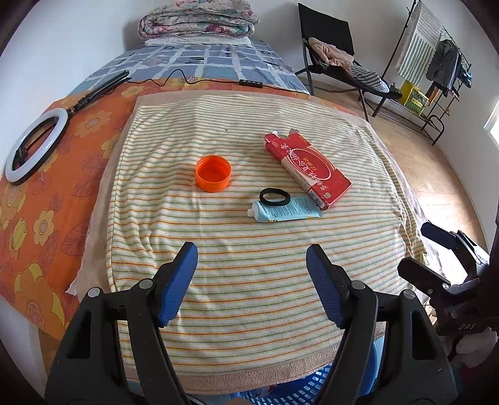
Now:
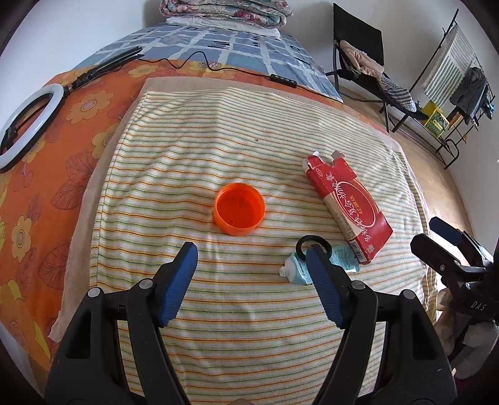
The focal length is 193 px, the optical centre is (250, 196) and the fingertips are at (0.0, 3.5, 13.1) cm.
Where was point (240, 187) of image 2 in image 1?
[213, 158]
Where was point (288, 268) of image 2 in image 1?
[254, 209]
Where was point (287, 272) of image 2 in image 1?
[252, 212]
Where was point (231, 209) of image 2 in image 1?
[208, 173]
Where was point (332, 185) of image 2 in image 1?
[286, 151]
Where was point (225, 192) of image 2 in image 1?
[203, 163]
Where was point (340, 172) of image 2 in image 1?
[294, 142]
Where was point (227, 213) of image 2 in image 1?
[205, 176]
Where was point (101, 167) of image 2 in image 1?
[112, 162]
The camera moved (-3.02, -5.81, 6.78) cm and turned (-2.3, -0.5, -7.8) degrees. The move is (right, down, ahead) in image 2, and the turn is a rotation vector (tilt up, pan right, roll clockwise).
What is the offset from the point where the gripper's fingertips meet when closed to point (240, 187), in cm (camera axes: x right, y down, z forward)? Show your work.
Match in image 1: (213, 158)
Lens distortion: small
Without the rotation = (213, 158) rotated by (2.3, 0.5, 7.8) degrees = (220, 145)
Shift in y = 145 - 187 = -42 px
Pixels from centre = 145 - 196 = -51 px
Depth = (focal length · move down - pixels from centre · move ahead) / shift = (193 · (-5.81) - (-51) · 6.78) / (-42) = (-1121.33 - (-345.78)) / (-42) = -775.55 / (-42) = 18.5 cm
Right of the camera = (x - centre x) · depth / focal length = (240 - 250) · 18.5 / 193 = -1.0 cm
Down from the camera = (y - centre y) · depth / focal length = (187 - 196) · 18.5 / 193 = -0.9 cm
From the fingertips = (right, down, depth) - fingertips = (-1.0, -0.9, 18.5) - (0.0, 3.5, 13.1) = (-1.0, -4.4, 5.4) cm
If I closed now, would that point be between the fingertips? no
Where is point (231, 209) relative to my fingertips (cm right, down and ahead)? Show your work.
Match in image 1: (208, 173)
Lens distortion: small
Without the rotation = (208, 173) rotated by (2.3, 0.5, 7.8) degrees = (214, 160)
Shift in y = 160 - 209 = -49 px
Pixels from centre = 160 - 196 = -36 px
Depth = (focal length · move down - pixels from centre · move ahead) / shift = (193 · (-5.81) - (-36) · 6.78) / (-49) = (-1121.33 - (-244.08)) / (-49) = -877.25 / (-49) = 17.9 cm
Right of the camera = (x - centre x) · depth / focal length = (231 - 250) · 17.9 / 193 = -1.8 cm
Down from the camera = (y - centre y) · depth / focal length = (209 - 196) · 17.9 / 193 = 1.2 cm
From the fingertips = (right, down, depth) - fingertips = (-1.8, 1.2, 17.9) - (0.0, 3.5, 13.1) = (-1.8, -2.3, 4.8) cm
If I closed now, would that point be between the fingertips? no
